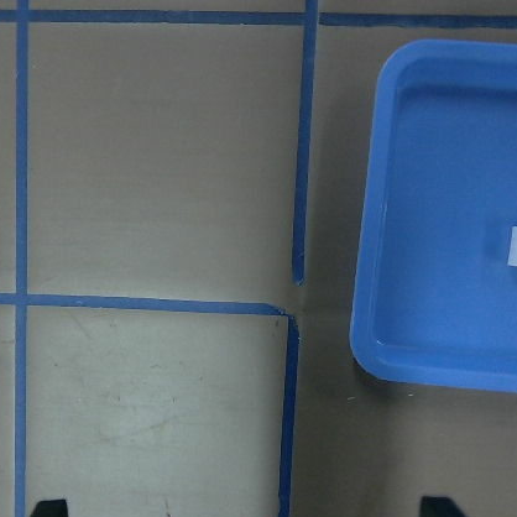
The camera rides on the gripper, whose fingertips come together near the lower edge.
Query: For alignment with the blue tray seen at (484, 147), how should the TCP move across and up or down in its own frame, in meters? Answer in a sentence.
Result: Move the gripper 0.22 meters to the right and 0.15 meters up.
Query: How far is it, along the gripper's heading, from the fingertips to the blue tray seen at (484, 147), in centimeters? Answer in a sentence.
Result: The approach depth from the fingertips to the blue tray seen at (484, 147) is about 33 centimeters.
